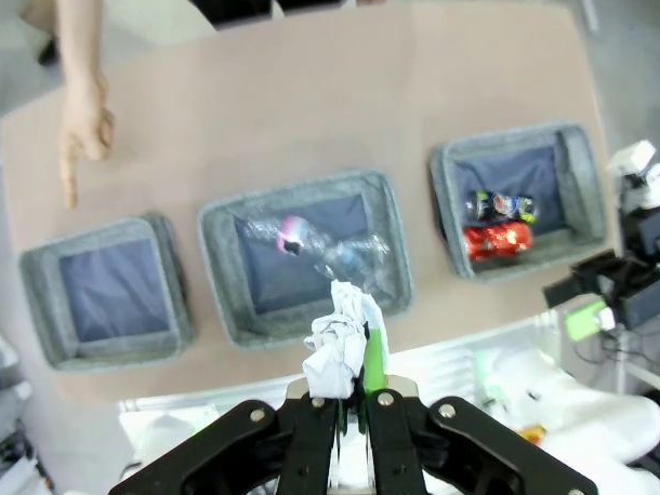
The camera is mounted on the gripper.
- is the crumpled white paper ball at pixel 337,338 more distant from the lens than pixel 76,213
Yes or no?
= no
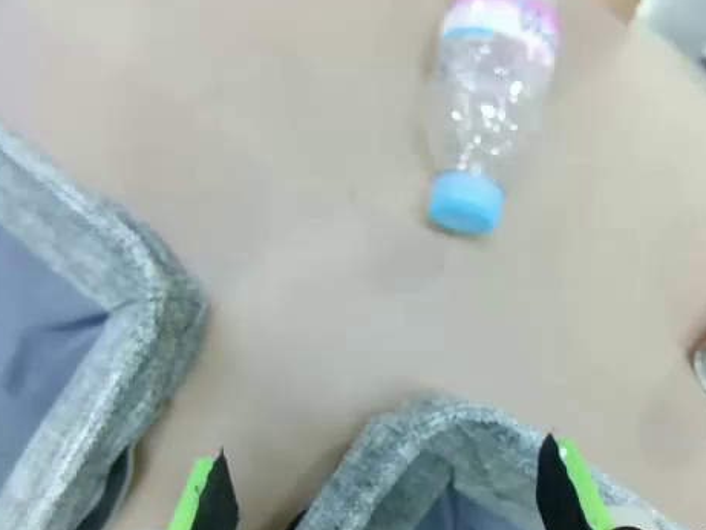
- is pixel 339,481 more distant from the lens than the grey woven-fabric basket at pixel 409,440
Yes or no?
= yes
